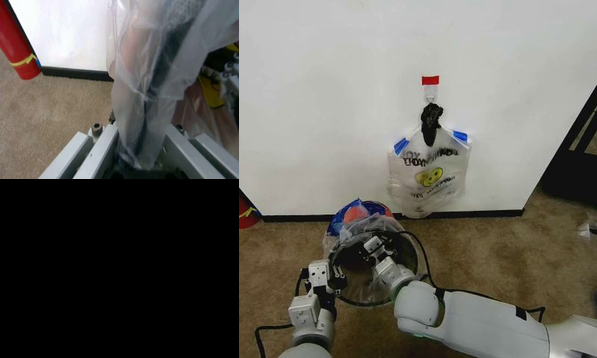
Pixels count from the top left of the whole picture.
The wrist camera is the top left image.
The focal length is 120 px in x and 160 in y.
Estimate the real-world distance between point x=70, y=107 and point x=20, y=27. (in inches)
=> Approximately 13.9 inches.
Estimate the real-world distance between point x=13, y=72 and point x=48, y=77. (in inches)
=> Approximately 8.9 inches.
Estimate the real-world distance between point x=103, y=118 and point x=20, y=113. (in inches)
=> Approximately 14.8 inches.
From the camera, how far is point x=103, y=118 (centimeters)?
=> Approximately 52.3 centimeters.
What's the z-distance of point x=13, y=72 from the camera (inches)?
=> Approximately 27.4 inches.
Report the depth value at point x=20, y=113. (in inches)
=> Approximately 21.3 inches.
